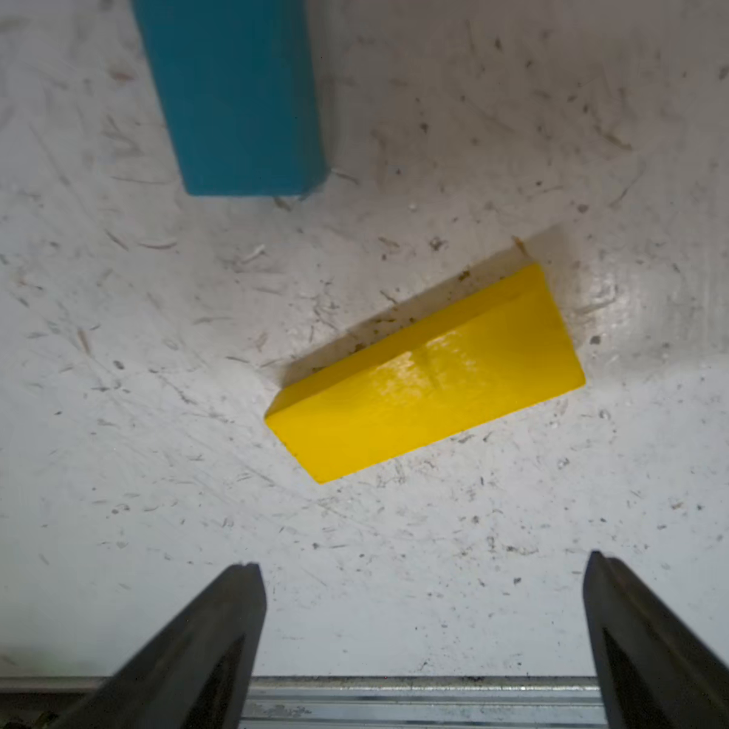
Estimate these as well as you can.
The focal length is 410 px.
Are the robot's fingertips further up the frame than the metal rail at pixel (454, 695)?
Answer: yes
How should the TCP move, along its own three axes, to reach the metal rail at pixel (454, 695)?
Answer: right 24 mm, then down 160 mm, then forward 59 mm
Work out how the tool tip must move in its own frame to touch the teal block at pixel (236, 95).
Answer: left 36 mm, then up 96 mm, then forward 34 mm
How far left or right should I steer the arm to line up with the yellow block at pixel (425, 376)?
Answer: right 4 mm
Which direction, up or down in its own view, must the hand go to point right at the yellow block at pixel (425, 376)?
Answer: up
